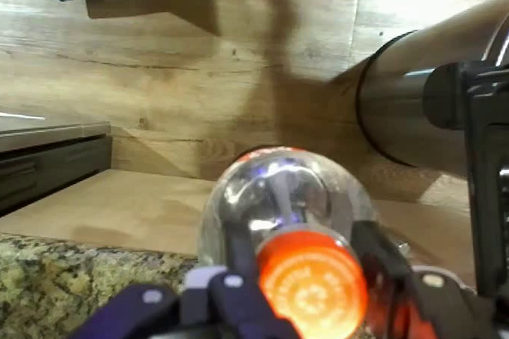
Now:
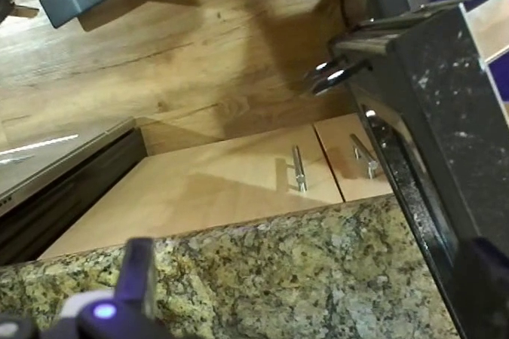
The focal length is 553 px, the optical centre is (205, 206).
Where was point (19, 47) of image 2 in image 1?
[10, 7]
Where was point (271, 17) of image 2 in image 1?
[285, 73]
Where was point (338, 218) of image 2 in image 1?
hidden
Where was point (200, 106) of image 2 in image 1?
[184, 137]
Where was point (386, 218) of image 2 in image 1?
hidden
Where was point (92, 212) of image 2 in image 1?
[45, 202]
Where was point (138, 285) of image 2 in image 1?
on the gripper
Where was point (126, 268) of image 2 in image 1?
on the gripper
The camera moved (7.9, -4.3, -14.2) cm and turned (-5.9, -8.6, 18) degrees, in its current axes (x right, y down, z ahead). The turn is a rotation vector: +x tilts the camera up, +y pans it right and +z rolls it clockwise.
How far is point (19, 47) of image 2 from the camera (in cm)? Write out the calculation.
Same point in image 1: (10, 7)
Lens distortion: small
With the camera's turn undone = (10, 7) rotated by (5.9, 8.6, -18) degrees = (34, 10)
Disparity in y = 10 - 47 = -37 px
Pixels from centre = 10 - 206 = -196 px
Depth = (focal length * move down - pixels from centre * move ahead) / disparity = (553 * (-4.3) - (-196) * (-14.2)) / (-37) = (-2377.9 - 2783.2) / (-37) = -5161.1 / (-37) = 139.5 cm
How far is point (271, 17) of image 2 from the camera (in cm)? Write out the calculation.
Same point in image 1: (285, 73)
Lens distortion: small
With the camera's turn undone = (285, 73) rotated by (5.9, 8.6, -18) degrees = (317, -26)
Disparity in x = 317 - 271 = 46 px
Pixels from centre = 317 - 205 = 112 px
Depth = (focal length * move right - pixels from centre * move ahead) / disparity = (553 * 7.9 - 112 * (-14.2)) / 46 = (4368.7 - (-1590.4)) / 46 = 5959.1 / 46 = 129.5 cm
